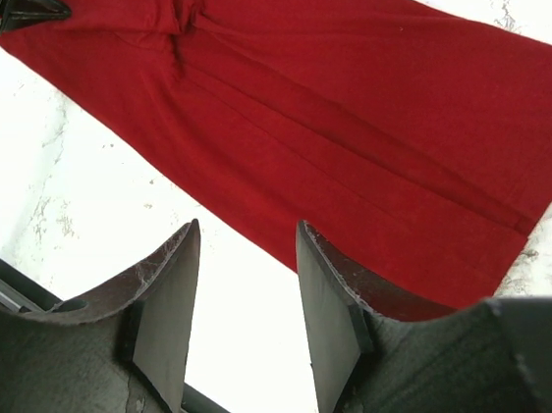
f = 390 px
**What's the range from the camera to the marble?**
Looks like 463 millimetres.

**The red cloth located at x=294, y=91 — how far ahead of the fingertips along the approach axis?**
The red cloth: 215 millimetres.

**Is the red cloth within 50 millimetres of the gripper's line of approach? Return a boolean.**
false

**Determine if the marble is positioned left of the end effector. Return a boolean.**
true

